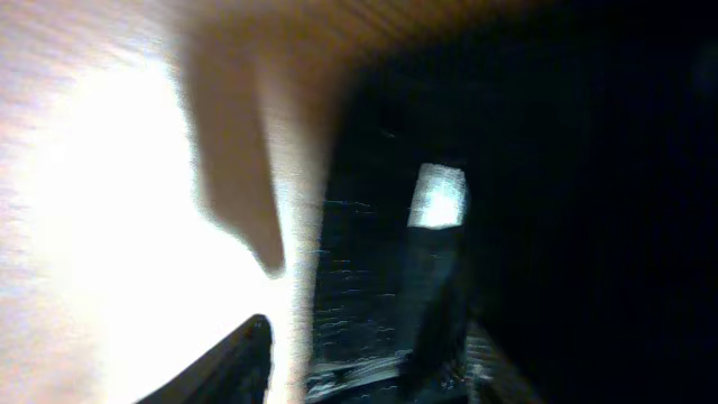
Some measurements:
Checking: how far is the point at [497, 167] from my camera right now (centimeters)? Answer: 10.9 centimeters
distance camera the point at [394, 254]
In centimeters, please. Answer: 11.5 centimeters
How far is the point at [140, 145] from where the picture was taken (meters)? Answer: 0.083 meters
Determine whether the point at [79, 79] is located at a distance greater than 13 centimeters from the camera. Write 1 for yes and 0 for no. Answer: 0
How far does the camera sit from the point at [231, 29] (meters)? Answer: 0.077 meters
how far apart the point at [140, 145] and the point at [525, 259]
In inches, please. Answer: 4.8 inches
